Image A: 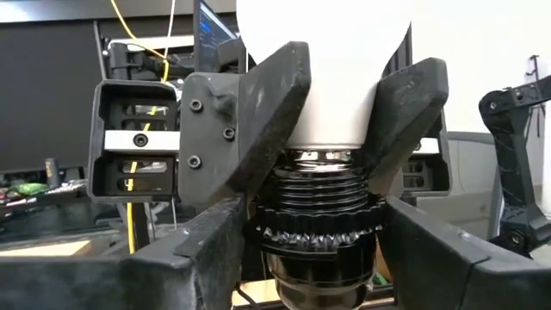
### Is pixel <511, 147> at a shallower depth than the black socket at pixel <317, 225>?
No

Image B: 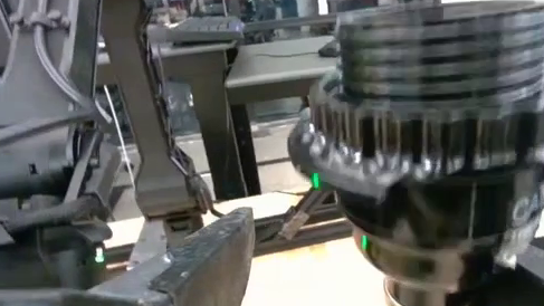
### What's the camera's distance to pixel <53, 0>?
Approximately 27.9 cm.

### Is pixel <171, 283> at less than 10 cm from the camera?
Yes

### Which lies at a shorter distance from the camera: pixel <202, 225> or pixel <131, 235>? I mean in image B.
The nearer one is pixel <202, 225>.

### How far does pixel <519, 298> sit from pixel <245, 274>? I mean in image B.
The distance is about 6.3 cm.

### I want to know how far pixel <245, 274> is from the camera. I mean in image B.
Estimated at 9.6 cm.

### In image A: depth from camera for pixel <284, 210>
The depth is 9.1 cm.

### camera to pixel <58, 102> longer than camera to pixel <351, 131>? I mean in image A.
Yes

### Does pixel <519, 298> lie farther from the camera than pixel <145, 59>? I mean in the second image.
No

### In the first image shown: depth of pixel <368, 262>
The camera is 9.2 cm from pixel <368, 262>.

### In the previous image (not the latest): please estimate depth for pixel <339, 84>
About 9.1 cm.

